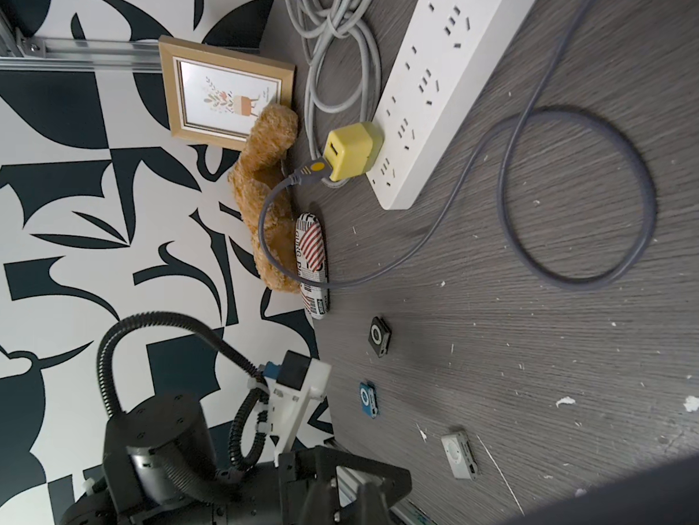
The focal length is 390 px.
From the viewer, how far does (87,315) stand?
63.7 cm

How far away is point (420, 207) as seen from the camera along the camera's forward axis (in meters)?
0.37

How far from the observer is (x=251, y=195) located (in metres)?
0.58

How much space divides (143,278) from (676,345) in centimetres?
71.3

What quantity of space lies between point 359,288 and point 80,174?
20.25 inches

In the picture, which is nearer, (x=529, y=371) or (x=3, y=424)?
(x=529, y=371)

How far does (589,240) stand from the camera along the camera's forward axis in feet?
0.76

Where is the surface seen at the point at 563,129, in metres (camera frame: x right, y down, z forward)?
(0.128, -0.073, 0.236)

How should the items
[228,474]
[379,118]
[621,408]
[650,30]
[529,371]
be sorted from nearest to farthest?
[650,30] → [621,408] → [529,371] → [228,474] → [379,118]

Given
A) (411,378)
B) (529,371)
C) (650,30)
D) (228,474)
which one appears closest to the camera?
(650,30)

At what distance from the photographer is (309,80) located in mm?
524

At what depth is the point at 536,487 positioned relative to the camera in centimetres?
29.5

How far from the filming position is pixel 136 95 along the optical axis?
70.7 cm

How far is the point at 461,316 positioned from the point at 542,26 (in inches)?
8.12

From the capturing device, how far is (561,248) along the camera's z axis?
0.814 ft

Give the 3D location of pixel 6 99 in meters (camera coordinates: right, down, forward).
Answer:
(-0.548, -0.241, 0.628)

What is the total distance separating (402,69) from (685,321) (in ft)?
0.81

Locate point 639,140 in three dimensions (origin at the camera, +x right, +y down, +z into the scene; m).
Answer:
(0.147, -0.057, 0.200)

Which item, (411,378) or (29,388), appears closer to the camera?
(411,378)

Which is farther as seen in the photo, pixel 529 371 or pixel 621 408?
pixel 529 371

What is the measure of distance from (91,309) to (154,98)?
0.37m

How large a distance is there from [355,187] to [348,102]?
0.11 meters

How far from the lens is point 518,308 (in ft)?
0.94
